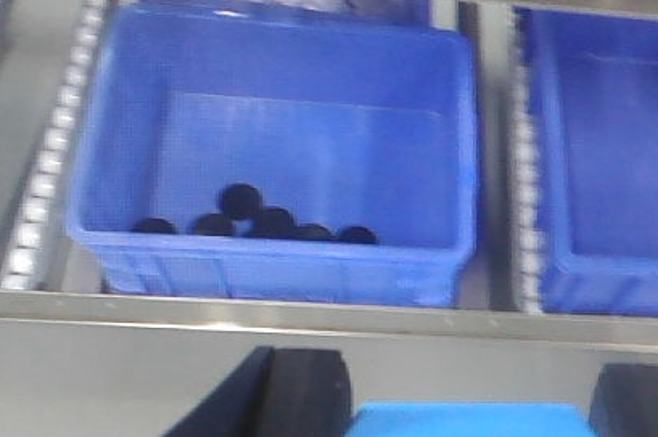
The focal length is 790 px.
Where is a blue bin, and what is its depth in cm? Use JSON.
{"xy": [341, 116], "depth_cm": 102.4}
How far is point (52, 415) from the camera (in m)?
1.024
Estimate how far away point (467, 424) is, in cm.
10.7
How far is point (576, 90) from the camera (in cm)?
127.6
